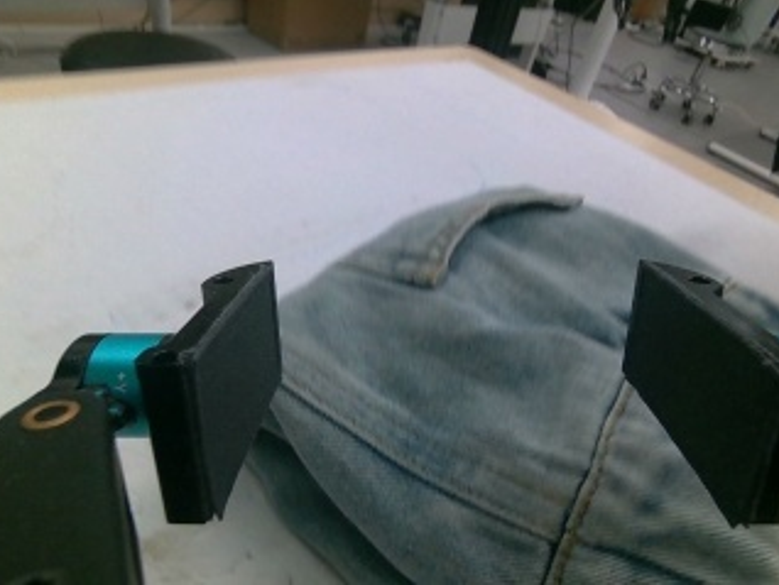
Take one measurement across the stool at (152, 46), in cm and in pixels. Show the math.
Real span ≈ 25.5 cm
Edges: (61, 53), (205, 43)
Span in the image = √((205 - 61)² + (53 - 43)²) = 144 px
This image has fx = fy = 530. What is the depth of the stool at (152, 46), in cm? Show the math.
Depth = focal length · real span / span in the image = 530 · 25.5 / 144 = 93.9 cm
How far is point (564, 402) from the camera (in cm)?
14.0
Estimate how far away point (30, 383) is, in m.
0.180
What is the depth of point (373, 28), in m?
2.880
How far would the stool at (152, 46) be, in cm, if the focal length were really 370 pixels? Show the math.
Depth = focal length · real span / span in the image = 370 · 25.5 / 144 = 65.5 cm
